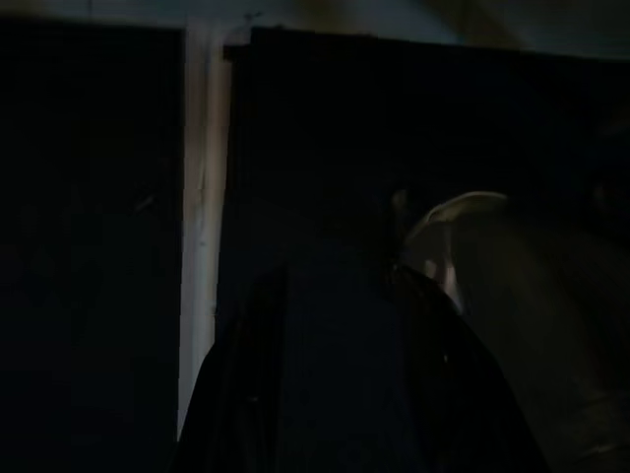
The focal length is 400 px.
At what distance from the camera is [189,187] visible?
62.3 cm

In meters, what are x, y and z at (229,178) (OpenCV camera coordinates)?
(-0.138, -0.088, 0.623)

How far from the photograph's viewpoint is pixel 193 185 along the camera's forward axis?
622 millimetres

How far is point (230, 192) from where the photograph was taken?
62.7 cm

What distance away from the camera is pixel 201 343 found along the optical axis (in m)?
0.663

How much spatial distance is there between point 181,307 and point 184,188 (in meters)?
0.196

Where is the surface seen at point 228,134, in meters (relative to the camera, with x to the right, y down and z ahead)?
(-0.138, -0.155, 0.614)

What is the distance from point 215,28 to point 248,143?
0.169m

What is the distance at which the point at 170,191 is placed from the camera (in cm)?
62.6

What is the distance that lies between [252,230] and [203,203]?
0.087 metres

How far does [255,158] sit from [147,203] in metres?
0.188

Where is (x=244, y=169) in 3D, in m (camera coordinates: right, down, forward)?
(-0.115, -0.101, 0.621)

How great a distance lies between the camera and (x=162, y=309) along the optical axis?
660mm

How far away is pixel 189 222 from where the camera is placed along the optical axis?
63.1 centimetres

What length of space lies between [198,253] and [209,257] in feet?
0.061

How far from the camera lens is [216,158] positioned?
0.615 m

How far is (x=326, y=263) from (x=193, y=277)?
0.215m

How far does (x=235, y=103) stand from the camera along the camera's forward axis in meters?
0.607
